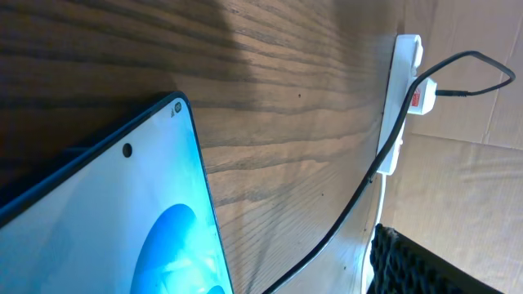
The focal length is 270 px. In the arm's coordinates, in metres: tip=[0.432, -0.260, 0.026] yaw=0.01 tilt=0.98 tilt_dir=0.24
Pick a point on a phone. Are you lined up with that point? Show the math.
Phone: at (109, 229)
Going straight down, the gripper lands at: (205, 217)
Gap right in the picture ≈ -0.039 m
Gap up in the picture ≈ 0.014 m (as if seen from straight overhead; perspective puts the point's pixel below the landing spot)
Picture right, in the arm's axes = (cos(yaw), sin(yaw)) = (cos(0.01), sin(0.01)) = (1.000, 0.010)
Picture up, in the arm's axes = (-sin(yaw), cos(yaw)) = (-0.010, 1.000)
Move = gap right × picture right + gap up × picture up = -0.039 × (1.000, 0.010) + 0.014 × (-0.010, 1.000) = (-0.039, 0.014) m
New position = tip + move = (0.432, -0.260) + (-0.039, 0.014) = (0.393, -0.246) m
Distance to move = √((-0.039)² + 0.014²) = 0.041 m
Lined up (within 0.02 m)? 0.041 ≥ 0.02, so no
